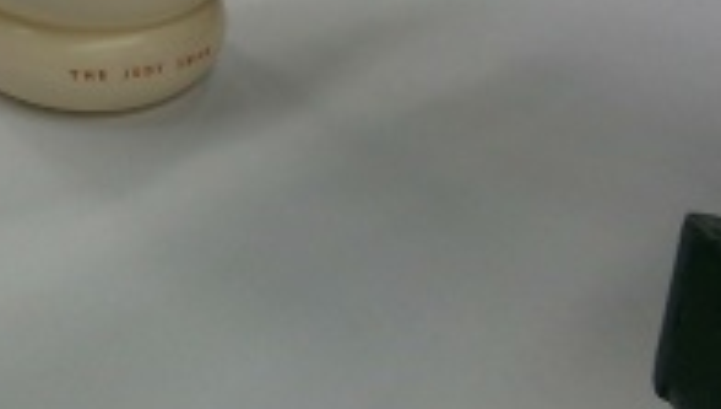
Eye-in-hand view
dist the surface at [90, 49] to the surface at [671, 97]: 9.9 inches
dist the surface at [215, 130] to the surface at [233, 348]: 3.8 inches
dist the surface at [152, 263] to the surface at [410, 167]: 4.1 inches
estimated depth of the surface at [233, 348]: 8.2 inches
the surface at [156, 337] depth from viewpoint: 8.1 inches
